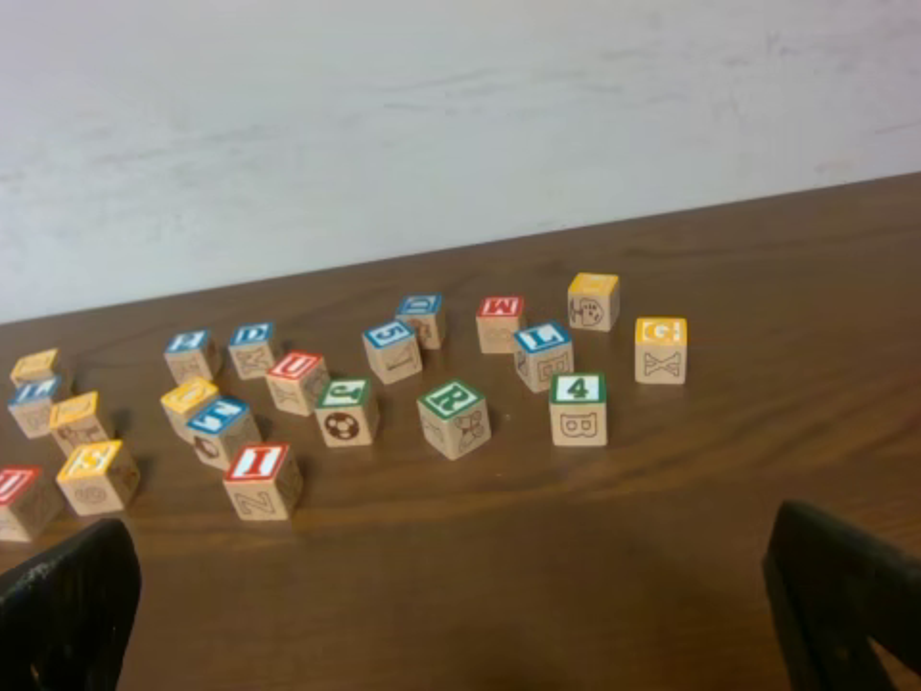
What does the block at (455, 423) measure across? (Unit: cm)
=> 4.2 cm
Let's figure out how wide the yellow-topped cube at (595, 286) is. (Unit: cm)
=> 3.5 cm
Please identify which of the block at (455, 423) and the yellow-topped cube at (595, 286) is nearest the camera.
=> the block
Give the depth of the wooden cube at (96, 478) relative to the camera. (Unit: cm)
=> 35.4 cm
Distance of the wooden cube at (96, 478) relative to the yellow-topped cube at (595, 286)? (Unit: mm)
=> 342 mm
